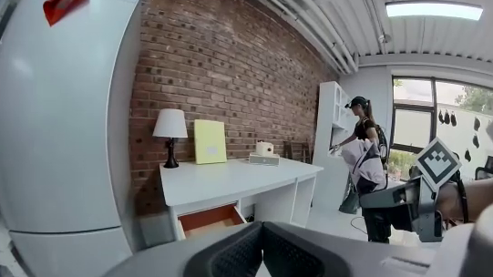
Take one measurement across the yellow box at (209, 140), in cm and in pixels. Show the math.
Real span ≈ 21.7 cm
Edge pixels: (195, 142), (224, 139)
Span in the image = √((224 − 195)² + (142 − 139)²) = 29 px
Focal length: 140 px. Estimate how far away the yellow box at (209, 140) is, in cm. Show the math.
Depth = focal length × real span ÷ span in the image = 140 × 21.7 ÷ 29 = 104.8 cm
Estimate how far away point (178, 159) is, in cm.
91.4
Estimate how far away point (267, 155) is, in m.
1.099
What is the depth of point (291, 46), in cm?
145.5
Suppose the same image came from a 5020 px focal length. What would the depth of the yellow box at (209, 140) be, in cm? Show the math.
Depth = focal length × real span ÷ span in the image = 5020 × 21.7 ÷ 29 = 3756.3 cm
